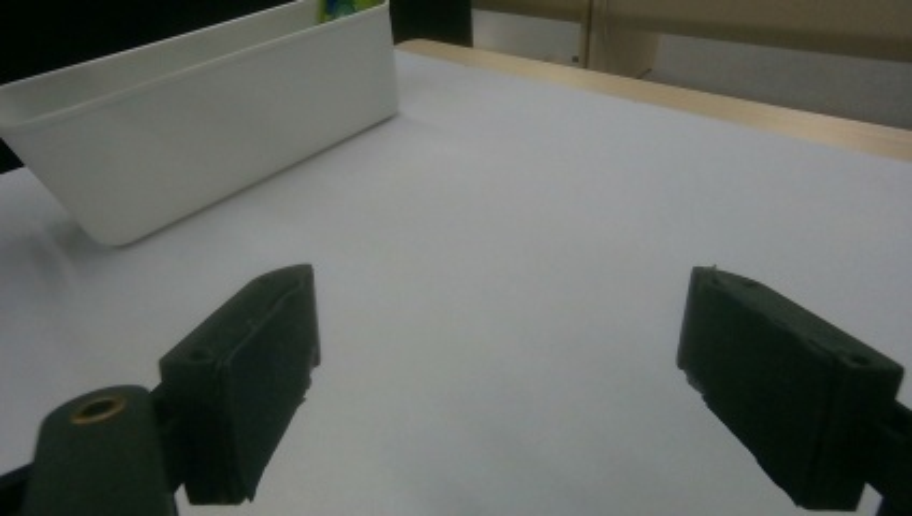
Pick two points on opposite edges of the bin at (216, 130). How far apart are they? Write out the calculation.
Real size ≈ 25.4 cm
Edges: (33, 172), (393, 70)
Apparent size = √((393 − 33)² + (172 − 70)²) = 374 px
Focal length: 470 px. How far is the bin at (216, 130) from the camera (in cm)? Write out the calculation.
Depth = focal length × real size / apparent size = 470 × 25.4 / 374 = 31.9 cm
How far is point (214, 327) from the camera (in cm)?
7.2
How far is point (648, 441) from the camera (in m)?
0.180
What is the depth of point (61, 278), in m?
0.296
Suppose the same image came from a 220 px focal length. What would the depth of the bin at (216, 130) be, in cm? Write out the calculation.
Depth = focal length × real size / apparent size = 220 × 25.4 / 374 = 14.9 cm
